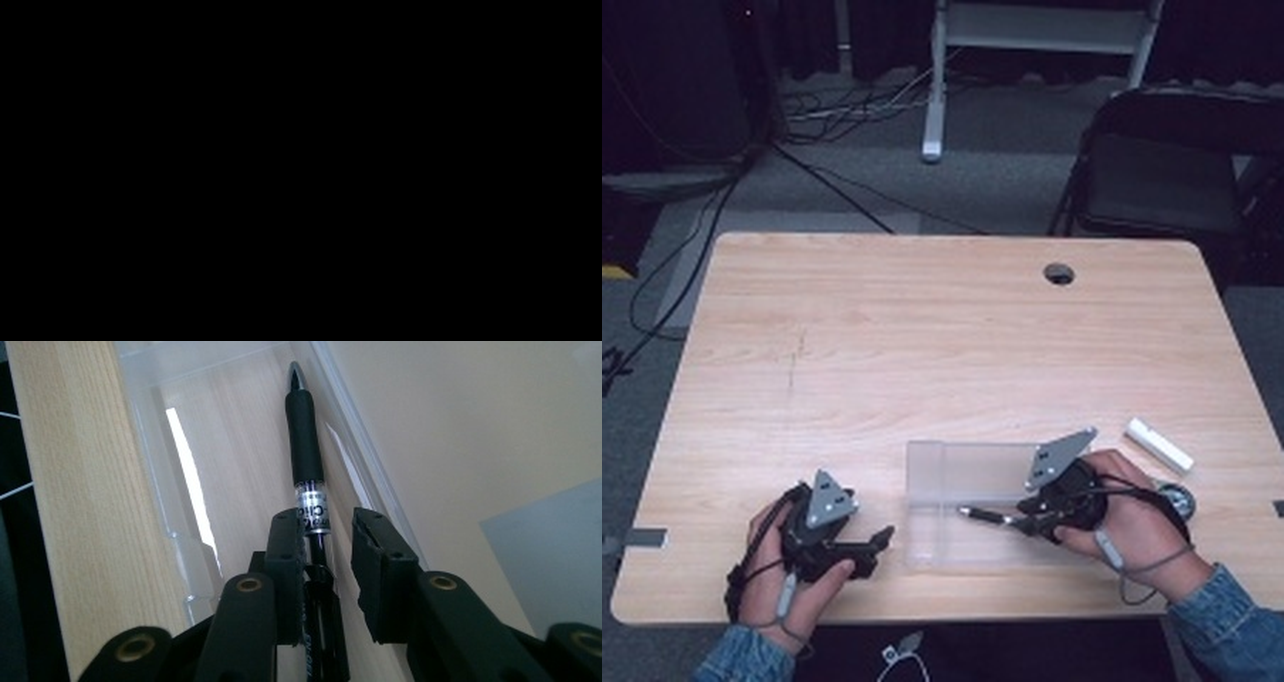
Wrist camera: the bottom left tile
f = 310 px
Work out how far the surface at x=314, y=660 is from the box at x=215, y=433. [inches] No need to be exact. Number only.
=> 4
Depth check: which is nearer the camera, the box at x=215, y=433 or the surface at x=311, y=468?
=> surface at x=311, y=468
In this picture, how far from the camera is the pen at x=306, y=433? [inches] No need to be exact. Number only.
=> 4
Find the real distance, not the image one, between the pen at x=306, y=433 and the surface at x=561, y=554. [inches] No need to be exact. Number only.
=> 4
